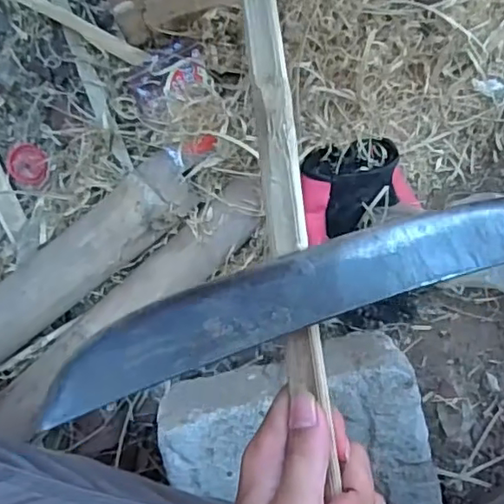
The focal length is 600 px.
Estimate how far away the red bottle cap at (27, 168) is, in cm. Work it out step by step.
Edge pixels: (27, 143), (27, 188)
Actual span ≈ 4.0 cm
Span in pixels = 188 − 143 = 45 px
Distance = focal length × actual span ÷ span in pixels = 600 × 4.0 ÷ 45 = 53.3 cm
